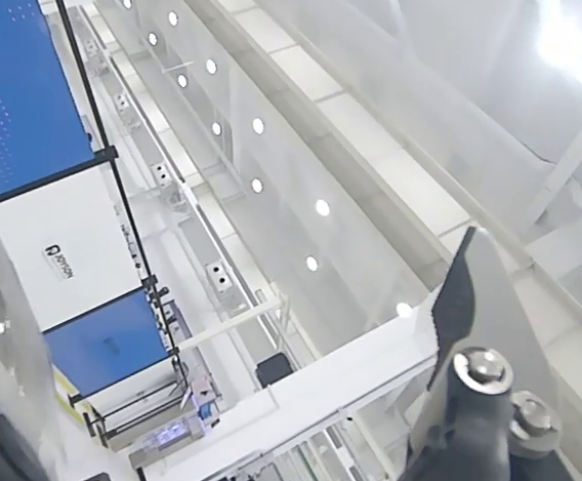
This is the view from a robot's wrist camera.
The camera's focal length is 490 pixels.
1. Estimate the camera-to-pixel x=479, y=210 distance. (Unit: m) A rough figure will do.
5.9
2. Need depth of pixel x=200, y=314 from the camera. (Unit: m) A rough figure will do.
7.1
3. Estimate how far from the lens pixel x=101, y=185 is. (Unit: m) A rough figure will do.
2.6
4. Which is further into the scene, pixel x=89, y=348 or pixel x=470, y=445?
pixel x=89, y=348
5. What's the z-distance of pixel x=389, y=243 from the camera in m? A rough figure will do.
6.5
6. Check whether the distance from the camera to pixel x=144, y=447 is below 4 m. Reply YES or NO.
NO
